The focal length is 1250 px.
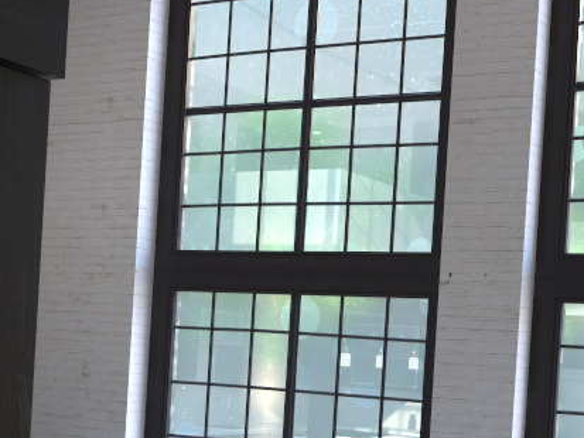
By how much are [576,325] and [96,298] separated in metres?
3.66

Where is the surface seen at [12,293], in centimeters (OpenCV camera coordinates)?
(-45, 12, 200)

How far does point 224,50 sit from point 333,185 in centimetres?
146

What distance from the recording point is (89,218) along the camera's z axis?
9.91 metres

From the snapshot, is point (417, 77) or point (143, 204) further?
point (143, 204)

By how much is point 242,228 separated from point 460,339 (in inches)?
81.6

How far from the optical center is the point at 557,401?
834 centimetres

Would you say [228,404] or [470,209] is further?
[228,404]

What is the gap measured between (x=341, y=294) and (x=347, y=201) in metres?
0.68

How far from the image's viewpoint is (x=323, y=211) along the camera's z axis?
9.31m

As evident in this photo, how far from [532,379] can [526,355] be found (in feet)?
0.55

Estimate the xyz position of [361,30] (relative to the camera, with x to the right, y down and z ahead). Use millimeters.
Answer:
(484, -1344, 9344)

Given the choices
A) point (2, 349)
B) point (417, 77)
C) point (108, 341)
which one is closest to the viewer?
point (2, 349)

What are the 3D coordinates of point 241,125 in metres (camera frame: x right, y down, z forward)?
(-0.40, -0.71, 9.73)

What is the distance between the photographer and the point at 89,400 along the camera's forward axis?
9.71 m

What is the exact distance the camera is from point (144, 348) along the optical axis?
9.76 meters

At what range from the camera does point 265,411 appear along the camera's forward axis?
30.6 feet

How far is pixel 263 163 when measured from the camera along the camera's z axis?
9591 mm

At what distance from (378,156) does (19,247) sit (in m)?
7.24

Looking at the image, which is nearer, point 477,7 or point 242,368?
point 477,7

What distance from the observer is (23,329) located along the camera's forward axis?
2.02m

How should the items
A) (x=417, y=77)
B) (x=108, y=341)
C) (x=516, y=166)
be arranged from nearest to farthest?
(x=516, y=166), (x=417, y=77), (x=108, y=341)

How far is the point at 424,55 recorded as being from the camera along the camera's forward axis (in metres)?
9.09
